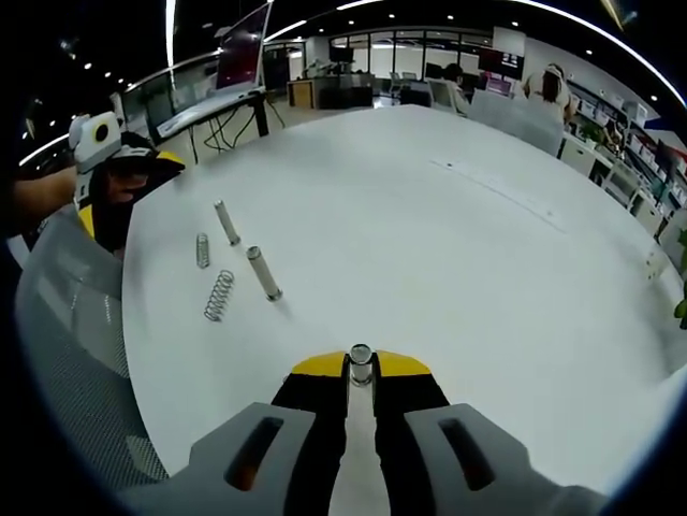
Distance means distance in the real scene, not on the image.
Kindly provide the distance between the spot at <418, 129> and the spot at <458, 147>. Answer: about 15.1 cm
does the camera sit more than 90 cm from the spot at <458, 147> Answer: no
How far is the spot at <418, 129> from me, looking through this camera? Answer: about 56.6 cm
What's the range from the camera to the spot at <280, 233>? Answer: about 26.0 cm
